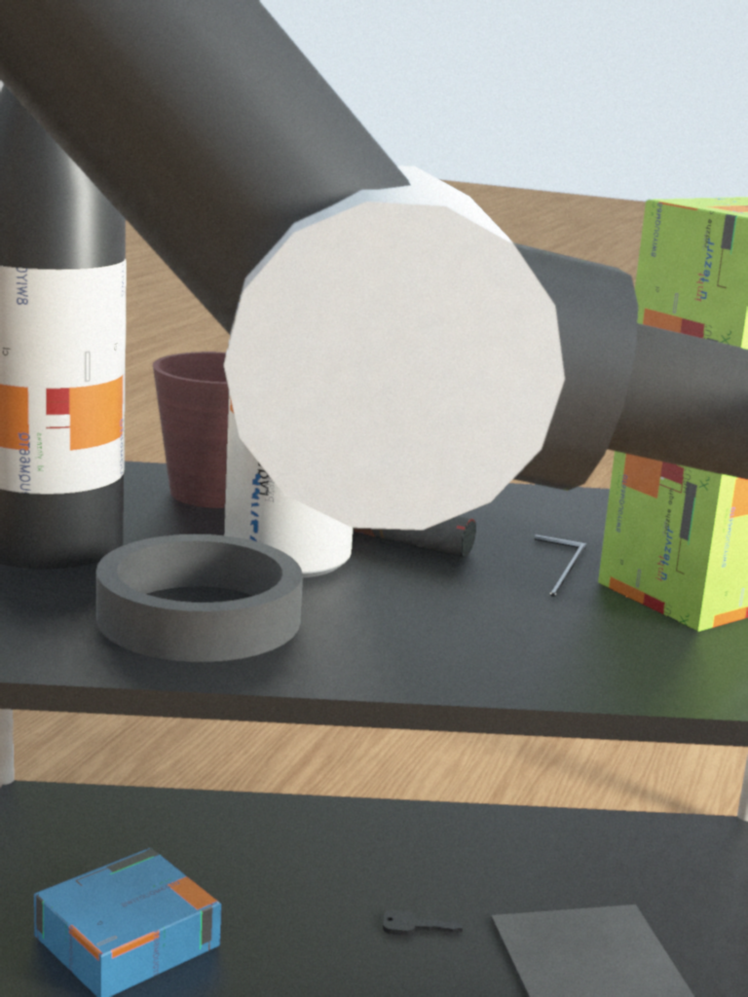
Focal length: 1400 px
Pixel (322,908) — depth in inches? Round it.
roughly 33 in
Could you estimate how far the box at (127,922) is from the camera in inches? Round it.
roughly 30 in
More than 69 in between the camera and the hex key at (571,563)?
no
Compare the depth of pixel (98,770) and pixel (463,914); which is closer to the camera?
pixel (463,914)
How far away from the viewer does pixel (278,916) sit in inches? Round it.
roughly 32 in
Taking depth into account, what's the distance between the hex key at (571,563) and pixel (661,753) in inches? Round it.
roughly 15 in
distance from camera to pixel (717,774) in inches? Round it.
roughly 41 in
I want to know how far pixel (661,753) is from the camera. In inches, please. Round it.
roughly 42 in
